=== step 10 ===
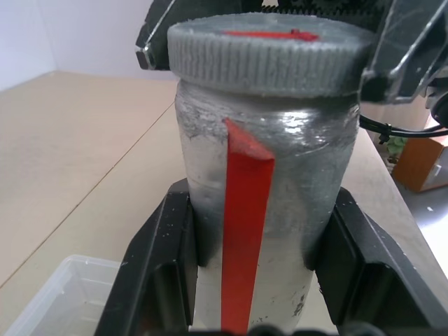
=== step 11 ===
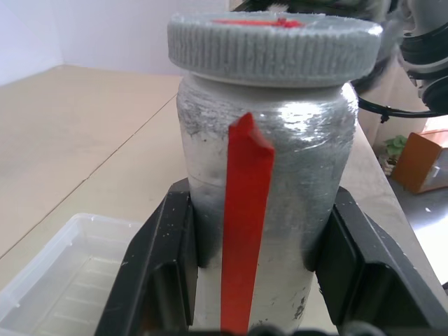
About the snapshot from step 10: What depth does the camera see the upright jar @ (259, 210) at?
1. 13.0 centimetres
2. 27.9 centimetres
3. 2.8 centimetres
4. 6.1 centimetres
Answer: 4.
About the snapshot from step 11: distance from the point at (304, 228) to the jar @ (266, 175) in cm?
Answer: 1.9 centimetres
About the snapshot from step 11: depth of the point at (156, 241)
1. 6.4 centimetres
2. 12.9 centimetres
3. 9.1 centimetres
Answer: 1.
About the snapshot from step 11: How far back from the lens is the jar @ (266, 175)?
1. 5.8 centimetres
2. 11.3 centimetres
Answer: 1.
